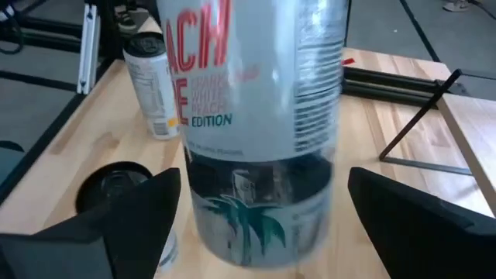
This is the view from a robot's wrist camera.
The distance separating the black lid at (x=145, y=45) from the fingertips is 26.6 cm.
